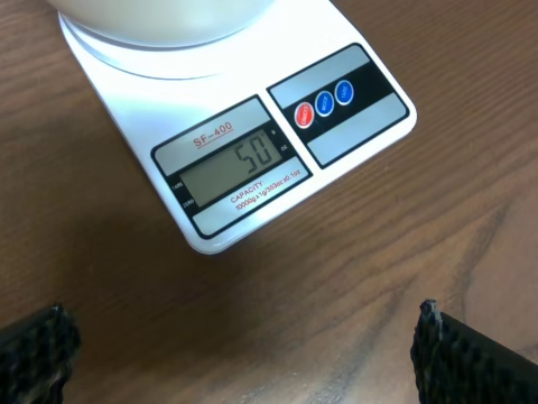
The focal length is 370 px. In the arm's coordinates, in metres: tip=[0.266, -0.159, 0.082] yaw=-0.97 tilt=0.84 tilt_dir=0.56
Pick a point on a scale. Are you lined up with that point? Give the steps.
Scale: at (222, 101)
Where the gripper would land, going straight down: (236, 340)
Error right in the picture ≈ -0.011 m
Error up in the picture ≈ 0.120 m
Picture right, in the arm's axes = (cos(yaw), sin(yaw)) = (cos(-0.97), sin(-0.97)) = (0.565, -0.825)
Picture up, in the arm's axes = (-sin(yaw), cos(yaw)) = (0.825, 0.565)
Move = error right · picture right + error up · picture up = -0.011 · (0.565, -0.825) + 0.120 · (0.825, 0.565) = (0.093, 0.077) m
Target = tip + move = (0.266, -0.159) + (0.093, 0.077) = (0.359, -0.082) m
Length of the move = √(0.093² + 0.077²) = 0.121 m
Lined up (within 0.02 m)? 0.121 ≥ 0.02, so no
